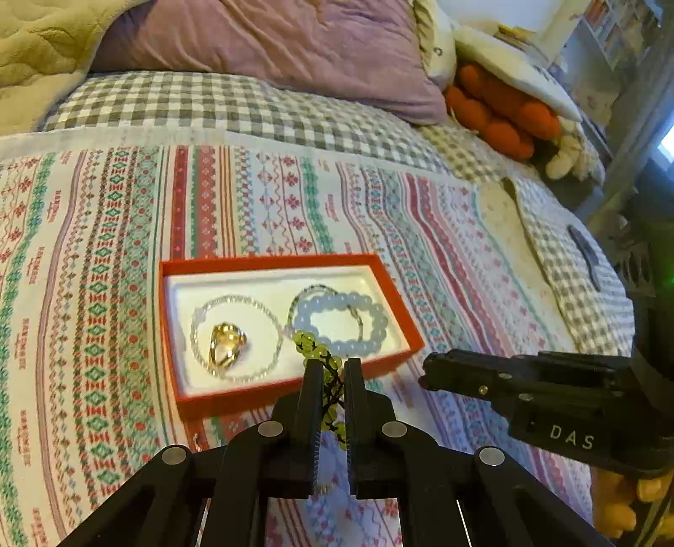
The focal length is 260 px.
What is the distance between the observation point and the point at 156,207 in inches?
9.92

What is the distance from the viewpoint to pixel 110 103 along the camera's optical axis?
26.9 centimetres

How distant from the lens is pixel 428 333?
29.9 cm

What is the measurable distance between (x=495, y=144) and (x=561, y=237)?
1.172 ft

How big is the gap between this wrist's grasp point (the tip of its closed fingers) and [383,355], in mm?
105

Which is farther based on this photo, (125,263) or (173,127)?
(173,127)

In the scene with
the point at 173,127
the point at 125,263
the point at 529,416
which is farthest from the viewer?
the point at 173,127

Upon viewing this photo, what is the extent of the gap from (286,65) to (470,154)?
42.3 centimetres

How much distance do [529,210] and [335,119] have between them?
0.385 meters

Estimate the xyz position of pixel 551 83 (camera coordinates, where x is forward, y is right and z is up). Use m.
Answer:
(0.519, 0.562, 0.517)

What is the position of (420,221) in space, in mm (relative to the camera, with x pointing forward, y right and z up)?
(395, 112, 79)

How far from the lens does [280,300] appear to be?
223 mm

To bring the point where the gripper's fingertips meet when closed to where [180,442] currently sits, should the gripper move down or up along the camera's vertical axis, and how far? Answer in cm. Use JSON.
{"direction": "down", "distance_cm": 7.5}

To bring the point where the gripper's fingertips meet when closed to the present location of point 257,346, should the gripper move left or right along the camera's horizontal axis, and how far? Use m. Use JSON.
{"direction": "left", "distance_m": 0.053}

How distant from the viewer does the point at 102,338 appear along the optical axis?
176mm

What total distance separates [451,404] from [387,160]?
1.127 feet

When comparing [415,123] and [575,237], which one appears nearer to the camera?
[575,237]

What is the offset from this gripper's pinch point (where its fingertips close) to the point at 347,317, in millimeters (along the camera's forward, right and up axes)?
(104, 8, 6)

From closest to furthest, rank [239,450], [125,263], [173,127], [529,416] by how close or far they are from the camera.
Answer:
[239,450]
[529,416]
[125,263]
[173,127]

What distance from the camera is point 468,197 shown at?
0.461 m

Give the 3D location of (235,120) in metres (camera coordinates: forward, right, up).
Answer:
(0.333, -0.130, 0.203)

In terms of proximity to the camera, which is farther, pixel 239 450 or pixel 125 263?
pixel 125 263

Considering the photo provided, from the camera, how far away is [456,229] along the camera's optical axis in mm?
415

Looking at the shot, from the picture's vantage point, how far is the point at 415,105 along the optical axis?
0.595 meters

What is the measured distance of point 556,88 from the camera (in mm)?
521

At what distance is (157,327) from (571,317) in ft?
1.760

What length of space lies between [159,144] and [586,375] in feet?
1.402
